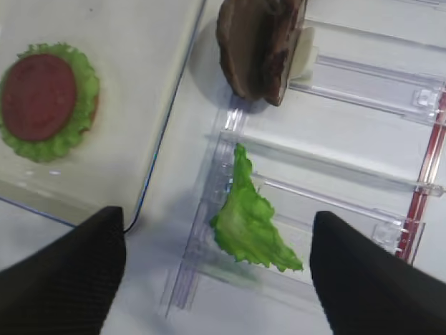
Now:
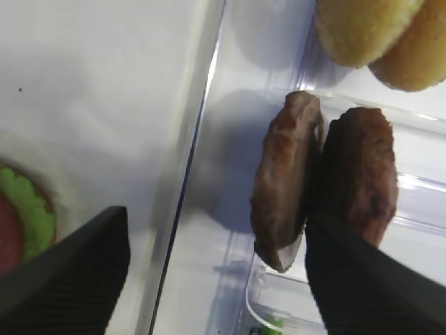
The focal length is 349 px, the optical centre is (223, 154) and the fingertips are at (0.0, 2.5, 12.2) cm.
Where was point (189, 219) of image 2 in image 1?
[188, 93]
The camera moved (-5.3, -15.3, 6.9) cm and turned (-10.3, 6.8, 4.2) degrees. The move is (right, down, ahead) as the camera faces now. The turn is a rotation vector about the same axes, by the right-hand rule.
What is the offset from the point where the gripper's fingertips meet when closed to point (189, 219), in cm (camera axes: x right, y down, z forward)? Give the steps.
Match in image 1: (188, 93)
Lens distortion: small
Without the rotation = (188, 93) rotated by (10.3, -6.8, -4.2) degrees = (135, 28)
Shift in y = 28 - 219 = -191 px
Pixels from centre = 28 - 154 = -126 px
Depth = (focal length · move down - pixels from centre · move ahead) / shift = (349 · (-15.3) - (-126) · 6.9) / (-191) = (-5339.7 - (-869.4)) / (-191) = -4470.3 / (-191) = 23.4 cm
Right of the camera = (x - centre x) · depth / focal length = (189 - 223) · 23.4 / 349 = -2.3 cm
Down from the camera = (y - centre y) · depth / focal length = (219 - 154) · 23.4 / 349 = 4.4 cm
From the fingertips = (right, down, depth) - fingertips = (-2.3, 4.4, 23.4) - (0.0, 2.5, 12.2) = (-2.3, 1.9, 11.2) cm
Between the fingers? no
